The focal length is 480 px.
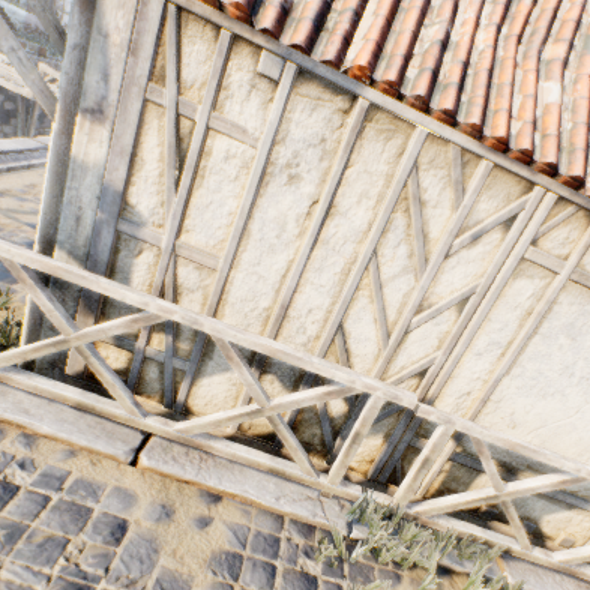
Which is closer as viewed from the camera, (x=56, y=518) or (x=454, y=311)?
(x=56, y=518)

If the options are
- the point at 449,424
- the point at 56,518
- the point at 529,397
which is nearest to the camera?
the point at 56,518

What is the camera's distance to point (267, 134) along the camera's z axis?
128 inches

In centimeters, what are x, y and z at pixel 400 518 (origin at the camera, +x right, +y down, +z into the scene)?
(91, 193, 385)

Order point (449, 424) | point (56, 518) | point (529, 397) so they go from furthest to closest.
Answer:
1. point (529, 397)
2. point (449, 424)
3. point (56, 518)

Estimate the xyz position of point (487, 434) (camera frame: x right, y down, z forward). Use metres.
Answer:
(1.48, 1.08, 3.45)

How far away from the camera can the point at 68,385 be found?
12.4 feet

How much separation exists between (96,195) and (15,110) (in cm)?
1888

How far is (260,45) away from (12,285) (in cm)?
363

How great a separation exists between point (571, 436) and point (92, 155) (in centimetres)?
421

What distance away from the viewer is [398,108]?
3.11 m

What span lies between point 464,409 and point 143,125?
312 cm

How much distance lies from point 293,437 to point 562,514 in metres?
2.68

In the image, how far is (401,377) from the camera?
12.2 feet

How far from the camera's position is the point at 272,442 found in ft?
13.3

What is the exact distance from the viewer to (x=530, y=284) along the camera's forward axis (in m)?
3.39

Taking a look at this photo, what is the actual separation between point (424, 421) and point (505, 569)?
149cm

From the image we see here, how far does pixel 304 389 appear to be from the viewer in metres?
3.82

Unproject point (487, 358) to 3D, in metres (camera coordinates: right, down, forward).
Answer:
(1.52, 0.50, 3.61)

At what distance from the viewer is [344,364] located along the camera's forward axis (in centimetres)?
372

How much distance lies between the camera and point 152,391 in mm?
4009

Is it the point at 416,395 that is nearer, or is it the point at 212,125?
the point at 212,125

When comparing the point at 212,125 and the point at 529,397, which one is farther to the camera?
the point at 529,397
